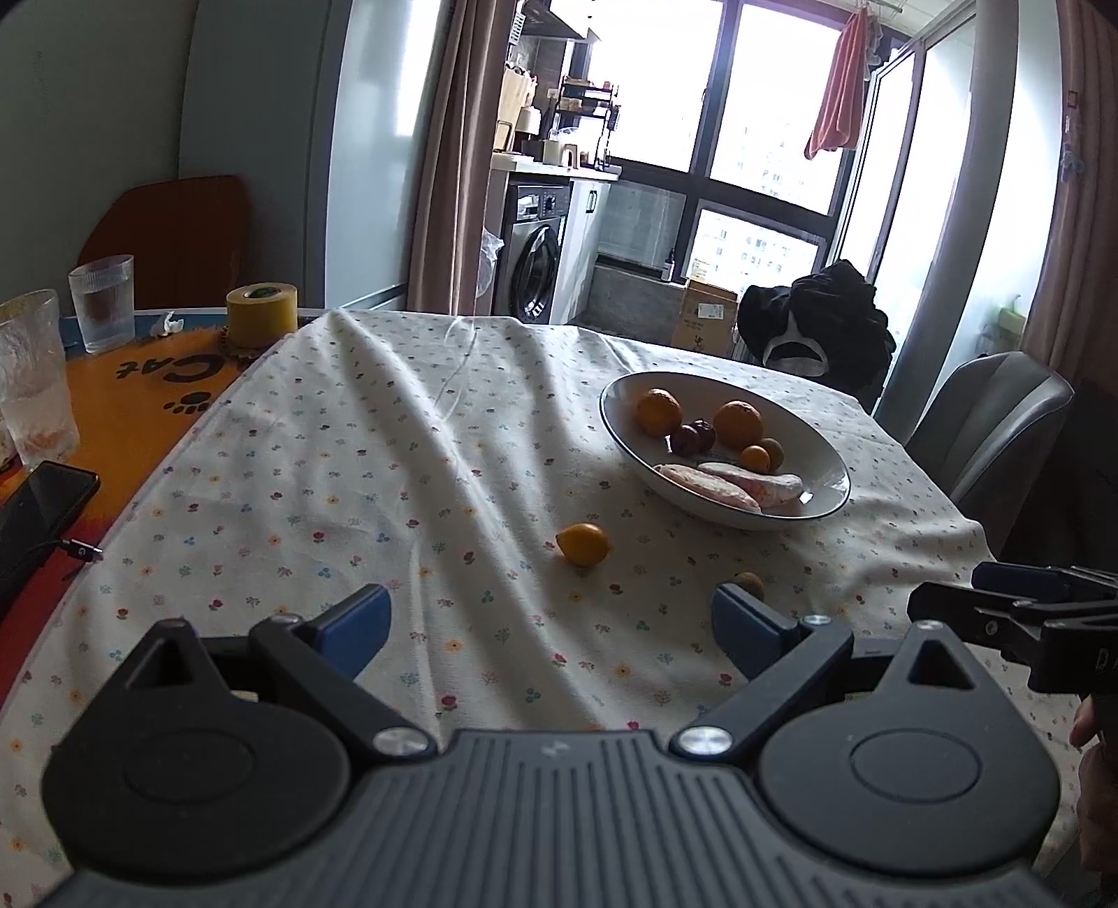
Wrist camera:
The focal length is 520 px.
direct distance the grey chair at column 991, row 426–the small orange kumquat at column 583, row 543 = 1229 millimeters.
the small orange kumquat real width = 28 millimeters.
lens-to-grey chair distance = 920 millimeters.
